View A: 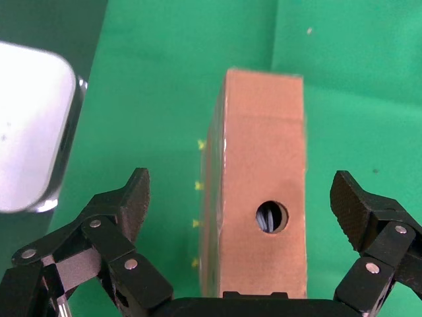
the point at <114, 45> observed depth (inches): 18.2
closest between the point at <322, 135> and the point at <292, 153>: point at <292, 153>
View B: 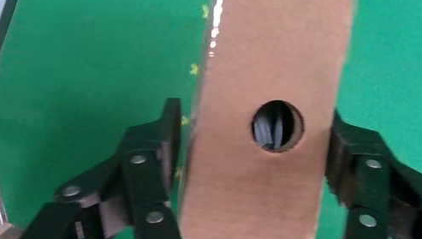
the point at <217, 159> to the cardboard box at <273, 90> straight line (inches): 1.3
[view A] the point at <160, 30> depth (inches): 18.4
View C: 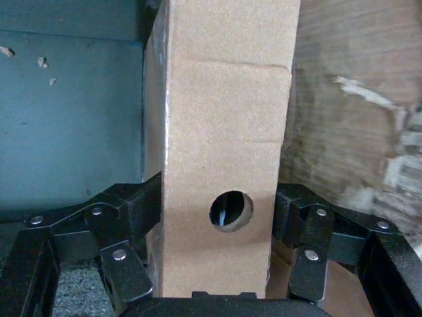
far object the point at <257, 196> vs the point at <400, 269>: point at <257, 196>
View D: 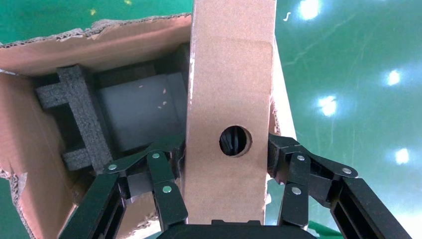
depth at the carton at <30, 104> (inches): 14.7
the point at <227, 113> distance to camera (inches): 5.0
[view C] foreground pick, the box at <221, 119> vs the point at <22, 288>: point at <22, 288>
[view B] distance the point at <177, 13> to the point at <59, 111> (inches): 6.1
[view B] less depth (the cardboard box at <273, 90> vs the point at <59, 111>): cardboard box at <273, 90>
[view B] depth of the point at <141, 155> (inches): 4.7
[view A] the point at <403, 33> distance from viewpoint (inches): 18.4
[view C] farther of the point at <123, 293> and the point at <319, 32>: point at <319, 32>
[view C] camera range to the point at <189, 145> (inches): 4.7
